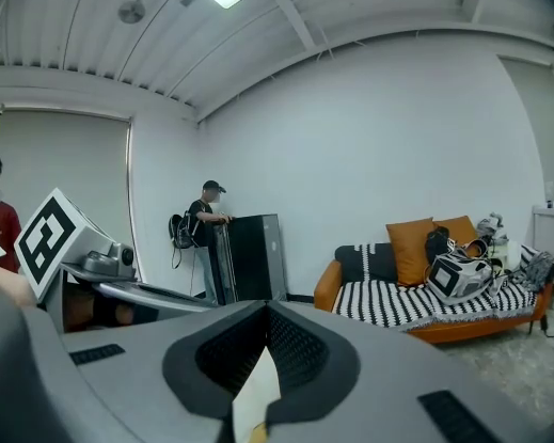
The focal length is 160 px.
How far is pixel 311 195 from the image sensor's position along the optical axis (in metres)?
1.60

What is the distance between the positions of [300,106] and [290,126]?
25.8 cm

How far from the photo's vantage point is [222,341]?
0.202 feet

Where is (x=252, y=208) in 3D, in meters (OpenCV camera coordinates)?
(-0.300, -0.157, 1.945)

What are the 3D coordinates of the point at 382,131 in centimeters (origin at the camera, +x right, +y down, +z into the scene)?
(96.6, -81.0, 121.8)

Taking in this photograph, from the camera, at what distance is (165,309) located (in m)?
0.08

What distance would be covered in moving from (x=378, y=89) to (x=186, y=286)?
318.8 cm

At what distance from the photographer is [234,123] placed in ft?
6.47

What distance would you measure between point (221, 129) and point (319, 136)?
4.739ft

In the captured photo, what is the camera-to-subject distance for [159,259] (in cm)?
165.9

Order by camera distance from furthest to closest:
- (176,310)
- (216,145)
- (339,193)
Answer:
(216,145) > (339,193) > (176,310)

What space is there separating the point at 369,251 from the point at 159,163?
2551 millimetres

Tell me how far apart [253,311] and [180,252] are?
7.345 ft

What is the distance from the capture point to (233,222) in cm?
140.2

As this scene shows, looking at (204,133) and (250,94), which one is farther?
(204,133)

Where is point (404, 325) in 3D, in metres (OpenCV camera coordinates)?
(0.704, 0.563, 0.669)

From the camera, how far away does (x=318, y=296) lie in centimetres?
93.8

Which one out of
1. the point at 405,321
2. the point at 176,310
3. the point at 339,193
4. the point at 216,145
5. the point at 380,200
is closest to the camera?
the point at 176,310

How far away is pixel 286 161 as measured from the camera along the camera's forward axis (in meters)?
1.69

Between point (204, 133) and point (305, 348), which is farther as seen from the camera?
point (204, 133)

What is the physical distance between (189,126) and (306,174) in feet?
6.48

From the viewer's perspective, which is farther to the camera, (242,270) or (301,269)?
(301,269)

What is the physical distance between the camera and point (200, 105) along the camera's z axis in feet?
6.70
